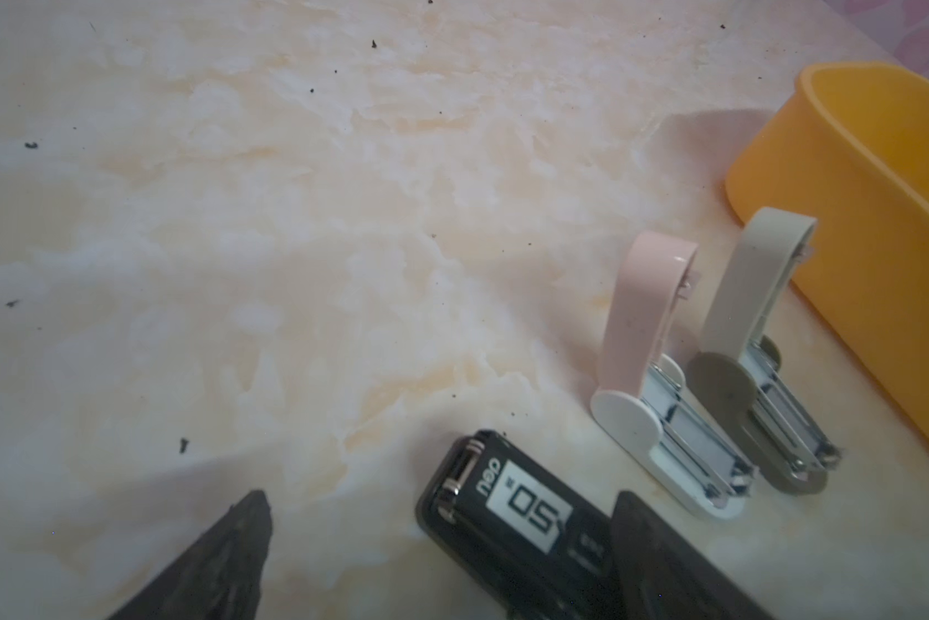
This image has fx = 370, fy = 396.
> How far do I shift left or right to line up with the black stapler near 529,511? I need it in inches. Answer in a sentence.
The arm's lateral step to align the jaws with the black stapler near 529,511 is 1.0 in to the right.
